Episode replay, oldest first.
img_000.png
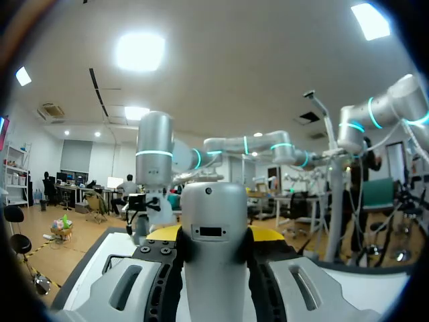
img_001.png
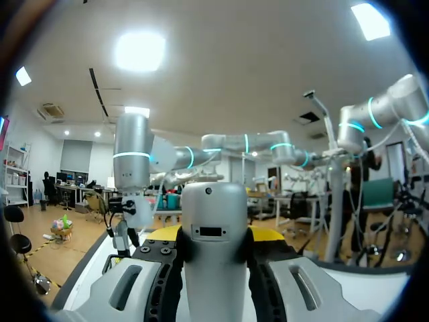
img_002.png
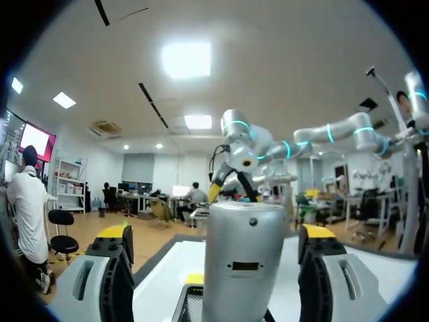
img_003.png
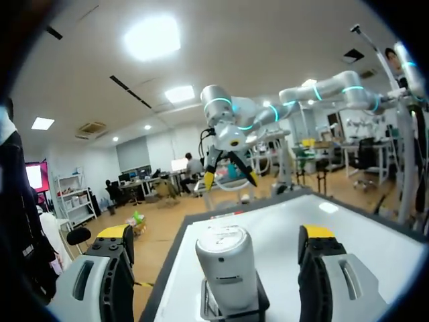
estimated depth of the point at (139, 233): 2.01 m
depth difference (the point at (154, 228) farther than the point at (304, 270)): 2.17 m
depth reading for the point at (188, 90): 2.81 m
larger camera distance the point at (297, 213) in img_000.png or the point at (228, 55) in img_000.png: The point at (297, 213) in img_000.png
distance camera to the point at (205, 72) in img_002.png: 1.70 m
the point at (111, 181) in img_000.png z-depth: 3.46 m
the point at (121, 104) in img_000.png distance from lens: 2.29 m
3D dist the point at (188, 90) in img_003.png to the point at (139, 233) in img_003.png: 3.06 m
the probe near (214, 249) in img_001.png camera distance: 0.08 m
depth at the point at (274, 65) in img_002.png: 1.51 m
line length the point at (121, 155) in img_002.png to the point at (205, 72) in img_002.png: 5.09 m
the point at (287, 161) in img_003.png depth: 2.11 m
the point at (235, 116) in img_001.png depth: 3.14 m
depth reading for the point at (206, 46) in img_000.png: 1.29 m
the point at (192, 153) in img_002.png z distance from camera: 4.99 m
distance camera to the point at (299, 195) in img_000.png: 2.45 m
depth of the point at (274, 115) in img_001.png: 2.95 m
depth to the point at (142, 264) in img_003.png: 1.22 m
